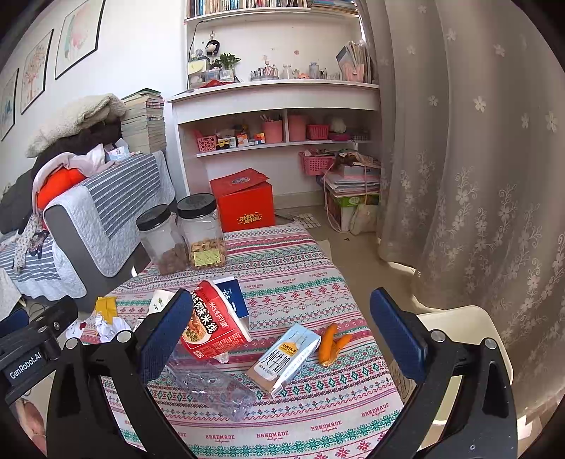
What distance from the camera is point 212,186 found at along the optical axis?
3.474ft

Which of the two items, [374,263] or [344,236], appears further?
[344,236]

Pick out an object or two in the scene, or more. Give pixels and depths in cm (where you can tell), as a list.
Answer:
- red snack bag (212, 328): 25.4 cm
- red box (243, 201): 96.1 cm
- curtain (476, 177)
- shelf (282, 95): 74.1 cm
- crushed bottle (212, 388): 25.0 cm

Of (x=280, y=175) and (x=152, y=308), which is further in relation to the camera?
(x=280, y=175)

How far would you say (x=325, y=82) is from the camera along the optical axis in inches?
26.99

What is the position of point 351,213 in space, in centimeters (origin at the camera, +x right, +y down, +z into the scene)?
(34.4, -8.4, 105.8)

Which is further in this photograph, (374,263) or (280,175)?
(280,175)

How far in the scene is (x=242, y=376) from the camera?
0.27 metres

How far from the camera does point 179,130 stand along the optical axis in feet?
2.50

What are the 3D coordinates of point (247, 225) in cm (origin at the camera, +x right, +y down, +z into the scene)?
(-16.9, -2.5, 102.6)

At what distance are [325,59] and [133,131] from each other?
3.762 feet

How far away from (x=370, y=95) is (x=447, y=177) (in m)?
0.54

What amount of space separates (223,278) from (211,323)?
0.698 feet

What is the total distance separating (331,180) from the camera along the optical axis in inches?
39.41

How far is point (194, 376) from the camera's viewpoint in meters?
0.27

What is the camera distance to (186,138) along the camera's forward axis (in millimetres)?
864

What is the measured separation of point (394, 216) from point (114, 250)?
3.382 feet

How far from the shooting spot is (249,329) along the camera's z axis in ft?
1.16
